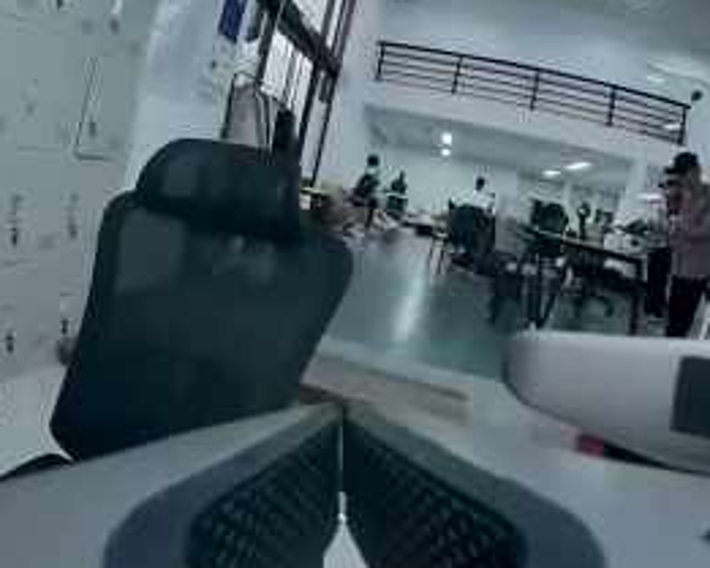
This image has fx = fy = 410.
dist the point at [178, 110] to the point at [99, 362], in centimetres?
approximately 166.7 cm
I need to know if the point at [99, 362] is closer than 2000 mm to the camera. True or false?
true
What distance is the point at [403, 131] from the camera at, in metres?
approximately 5.442 m
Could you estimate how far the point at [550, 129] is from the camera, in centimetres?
approximately 490.3 cm
